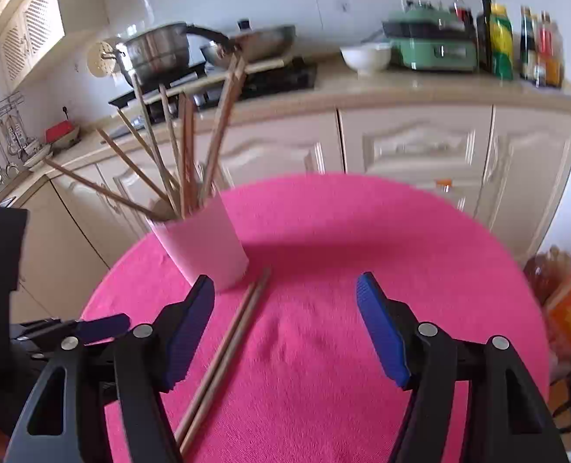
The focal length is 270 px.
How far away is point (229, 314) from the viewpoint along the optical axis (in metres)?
0.267

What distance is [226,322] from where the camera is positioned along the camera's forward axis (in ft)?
0.854

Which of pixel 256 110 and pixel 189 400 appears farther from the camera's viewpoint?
pixel 256 110

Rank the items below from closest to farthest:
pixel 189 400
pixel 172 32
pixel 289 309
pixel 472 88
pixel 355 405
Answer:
pixel 355 405, pixel 189 400, pixel 289 309, pixel 472 88, pixel 172 32

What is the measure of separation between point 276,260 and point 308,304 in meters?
0.075

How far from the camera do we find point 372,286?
10.4cm

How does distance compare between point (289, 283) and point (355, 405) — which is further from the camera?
point (289, 283)

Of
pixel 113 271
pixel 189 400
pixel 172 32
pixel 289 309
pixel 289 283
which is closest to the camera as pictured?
pixel 189 400

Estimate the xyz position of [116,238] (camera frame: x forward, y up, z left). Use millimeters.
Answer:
(1002, -43, 737)

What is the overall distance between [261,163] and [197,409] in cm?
57.6

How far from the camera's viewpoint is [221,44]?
0.573 metres

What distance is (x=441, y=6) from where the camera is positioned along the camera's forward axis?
63.7 centimetres

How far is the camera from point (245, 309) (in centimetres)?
26.7

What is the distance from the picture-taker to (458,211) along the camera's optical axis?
0.301 metres

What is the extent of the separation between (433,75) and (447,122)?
17.0 cm

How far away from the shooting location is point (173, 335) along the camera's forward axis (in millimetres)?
75

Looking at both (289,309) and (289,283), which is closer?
(289,309)

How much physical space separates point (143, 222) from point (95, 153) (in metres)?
0.314

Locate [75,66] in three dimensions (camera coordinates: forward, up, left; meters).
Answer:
(0.961, 0.921, 1.229)

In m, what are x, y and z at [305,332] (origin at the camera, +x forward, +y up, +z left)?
(0.236, -0.094, -0.018)

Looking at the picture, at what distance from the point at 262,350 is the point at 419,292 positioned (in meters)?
0.159

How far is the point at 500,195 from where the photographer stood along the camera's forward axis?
1.974ft

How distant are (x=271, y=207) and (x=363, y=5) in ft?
3.092
